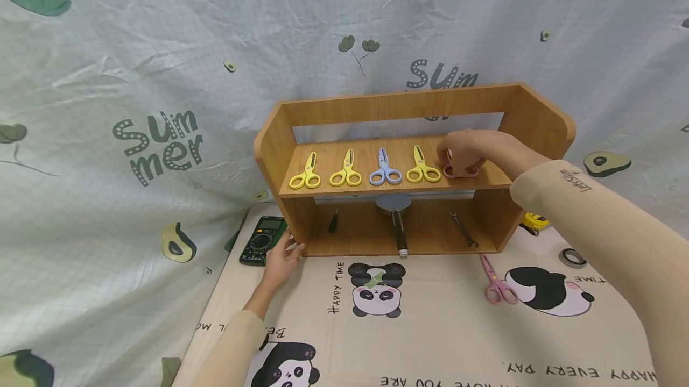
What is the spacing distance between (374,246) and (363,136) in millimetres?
316

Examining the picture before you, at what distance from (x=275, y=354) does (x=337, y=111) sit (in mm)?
570

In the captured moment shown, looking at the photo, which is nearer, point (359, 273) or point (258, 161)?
point (258, 161)

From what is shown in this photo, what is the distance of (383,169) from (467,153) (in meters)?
0.170

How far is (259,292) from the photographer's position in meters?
0.506

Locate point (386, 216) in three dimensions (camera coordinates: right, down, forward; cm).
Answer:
(10.9, 6.9, 72.5)

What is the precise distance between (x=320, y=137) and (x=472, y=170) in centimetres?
35.0

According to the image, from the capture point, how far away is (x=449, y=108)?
1.799 feet

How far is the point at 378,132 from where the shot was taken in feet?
2.113

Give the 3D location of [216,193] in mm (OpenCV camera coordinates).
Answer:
(-322, 0, 632)

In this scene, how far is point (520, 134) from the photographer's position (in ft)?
1.676

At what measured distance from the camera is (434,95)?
528 mm

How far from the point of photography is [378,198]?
0.771 meters

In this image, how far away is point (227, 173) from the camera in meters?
0.604

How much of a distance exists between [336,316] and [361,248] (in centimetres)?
19.0

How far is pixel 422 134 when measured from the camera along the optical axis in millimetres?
608

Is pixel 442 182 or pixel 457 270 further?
pixel 457 270

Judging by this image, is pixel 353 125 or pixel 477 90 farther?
pixel 353 125

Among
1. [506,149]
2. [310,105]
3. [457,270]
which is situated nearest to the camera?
[506,149]

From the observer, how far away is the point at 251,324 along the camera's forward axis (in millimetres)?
437

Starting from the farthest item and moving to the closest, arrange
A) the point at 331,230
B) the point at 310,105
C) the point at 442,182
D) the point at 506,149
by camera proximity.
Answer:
the point at 331,230 > the point at 310,105 > the point at 442,182 > the point at 506,149

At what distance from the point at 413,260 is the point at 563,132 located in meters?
0.417

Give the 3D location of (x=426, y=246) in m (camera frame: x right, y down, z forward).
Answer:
(0.202, 0.149, 0.658)
